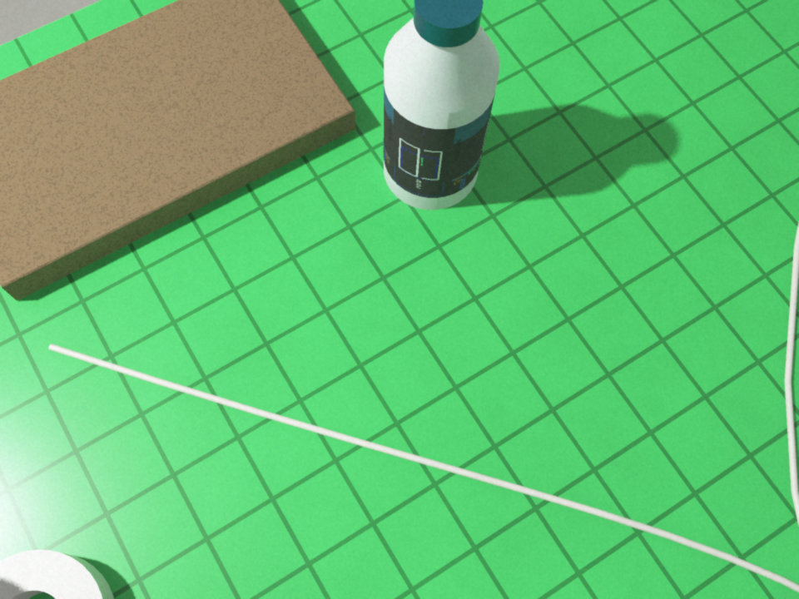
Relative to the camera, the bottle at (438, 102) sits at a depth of 39 centimetres.
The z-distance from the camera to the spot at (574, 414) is 45 centimetres.
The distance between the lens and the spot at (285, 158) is 49 centimetres.
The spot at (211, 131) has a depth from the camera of 48 centimetres.
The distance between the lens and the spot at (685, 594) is 42 centimetres.
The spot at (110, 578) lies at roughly 42 centimetres from the camera.
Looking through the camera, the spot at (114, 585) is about 42 centimetres away.
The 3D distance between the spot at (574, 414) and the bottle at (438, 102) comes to 18 centimetres.
